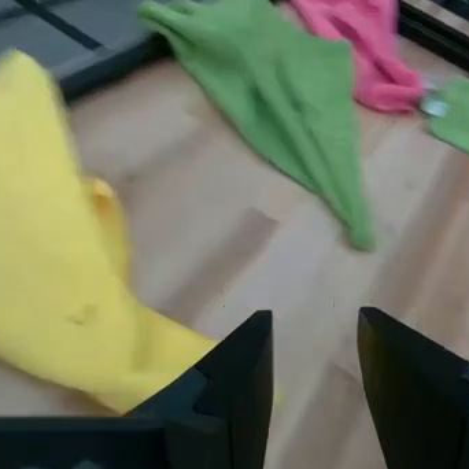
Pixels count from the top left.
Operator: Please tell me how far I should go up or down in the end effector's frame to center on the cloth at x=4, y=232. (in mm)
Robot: In the gripper's own frame, the vertical correction needed to align with the cloth at x=4, y=232 is 32 mm down.
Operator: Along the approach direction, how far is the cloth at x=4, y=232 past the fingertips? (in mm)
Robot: The fingertips would draw level with the cloth at x=4, y=232 after a forward move of 180 mm.
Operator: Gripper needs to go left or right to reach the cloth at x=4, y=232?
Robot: The side of the gripper that the cloth at x=4, y=232 is on is the left.
